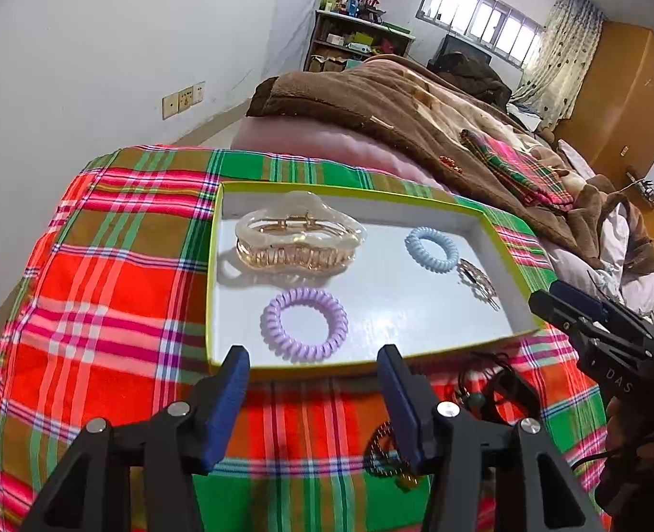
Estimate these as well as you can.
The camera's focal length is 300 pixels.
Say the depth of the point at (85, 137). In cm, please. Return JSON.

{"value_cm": 57.2}

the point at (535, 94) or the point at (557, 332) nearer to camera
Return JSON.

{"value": "point at (557, 332)"}

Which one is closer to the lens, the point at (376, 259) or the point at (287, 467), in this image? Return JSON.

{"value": "point at (287, 467)"}

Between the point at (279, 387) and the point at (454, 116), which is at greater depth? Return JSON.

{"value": "point at (454, 116)"}

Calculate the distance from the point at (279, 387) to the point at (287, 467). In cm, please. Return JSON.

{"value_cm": 4.9}

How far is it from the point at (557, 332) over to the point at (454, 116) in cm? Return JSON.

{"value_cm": 76.7}

